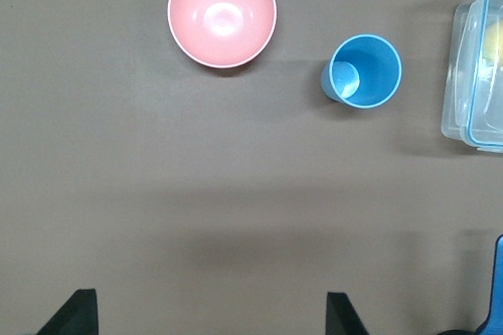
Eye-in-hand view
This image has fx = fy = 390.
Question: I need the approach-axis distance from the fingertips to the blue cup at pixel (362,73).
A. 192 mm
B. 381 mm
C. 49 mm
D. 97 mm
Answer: B

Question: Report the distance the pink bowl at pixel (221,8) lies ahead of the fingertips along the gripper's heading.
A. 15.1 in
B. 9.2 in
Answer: A

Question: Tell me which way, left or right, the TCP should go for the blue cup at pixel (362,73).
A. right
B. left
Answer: A

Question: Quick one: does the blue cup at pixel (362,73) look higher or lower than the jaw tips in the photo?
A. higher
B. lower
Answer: A

